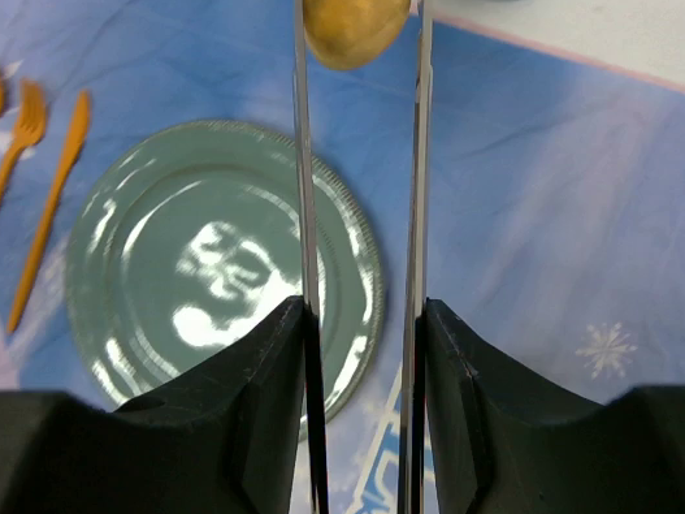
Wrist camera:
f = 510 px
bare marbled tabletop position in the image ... Not found.
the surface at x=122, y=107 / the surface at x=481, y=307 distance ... 28 cm.
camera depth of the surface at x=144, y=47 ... 35 cm.
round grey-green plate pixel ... x=199, y=262
